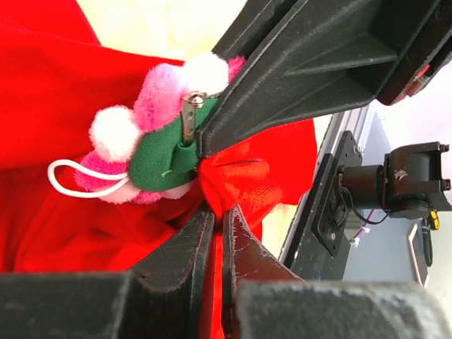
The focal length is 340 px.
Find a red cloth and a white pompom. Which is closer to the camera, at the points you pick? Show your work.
Red cloth: at (11, 75), depth ≈ 16.3 cm
White pompom: at (115, 134), depth ≈ 9.5 cm
Comparison: 9.5 < 16.3
Closer: white pompom
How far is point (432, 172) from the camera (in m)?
0.405
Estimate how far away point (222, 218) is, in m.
0.121
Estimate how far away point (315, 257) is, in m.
0.438
